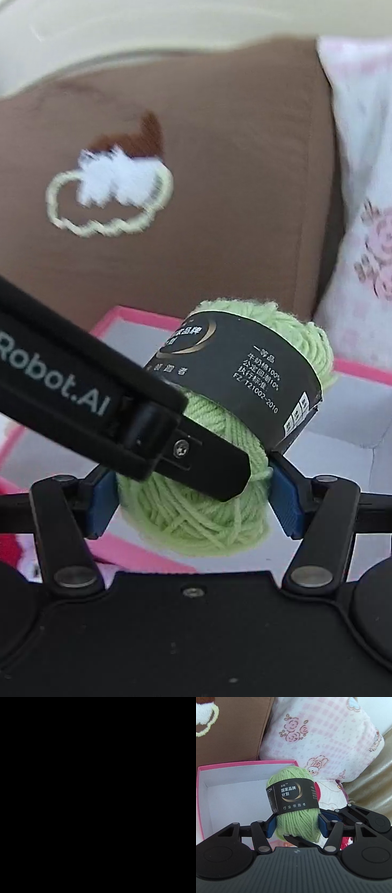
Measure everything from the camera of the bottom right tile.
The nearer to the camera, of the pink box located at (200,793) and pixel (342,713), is the pink box located at (200,793).
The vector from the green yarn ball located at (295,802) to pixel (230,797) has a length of 0.264 m.
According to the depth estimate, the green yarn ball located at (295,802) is 0.128 m from the camera.
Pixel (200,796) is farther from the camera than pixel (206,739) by 0.031 m.
